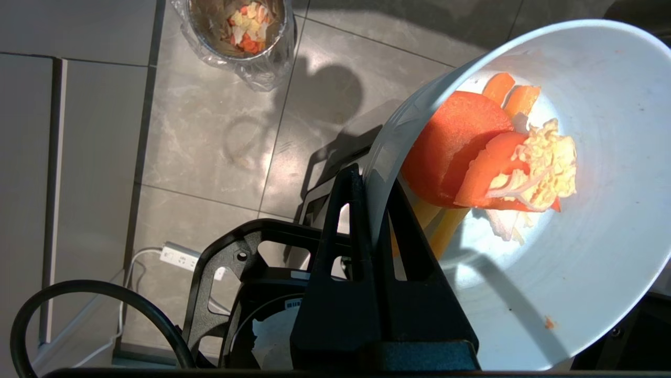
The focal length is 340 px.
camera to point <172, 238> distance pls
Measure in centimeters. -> 112.7 centimeters
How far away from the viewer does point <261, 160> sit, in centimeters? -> 107.1 centimeters
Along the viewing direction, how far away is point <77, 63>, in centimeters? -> 59.2 centimeters
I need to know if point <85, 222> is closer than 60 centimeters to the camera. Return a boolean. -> false
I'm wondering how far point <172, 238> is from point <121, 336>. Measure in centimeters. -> 45.1 centimeters
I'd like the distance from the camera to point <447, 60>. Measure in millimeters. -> 1027 millimeters
